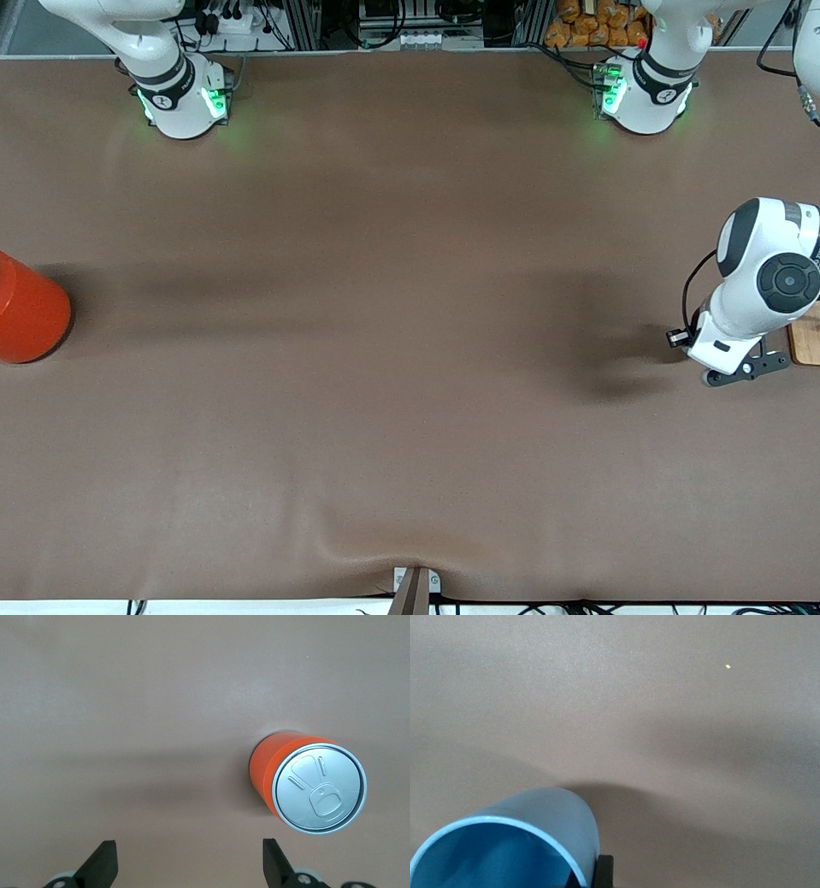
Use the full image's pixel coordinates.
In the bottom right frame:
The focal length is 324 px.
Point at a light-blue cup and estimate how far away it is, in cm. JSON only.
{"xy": [504, 865], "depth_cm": 18.9}
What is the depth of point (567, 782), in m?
0.25
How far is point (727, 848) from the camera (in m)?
0.24
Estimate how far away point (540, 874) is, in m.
0.21
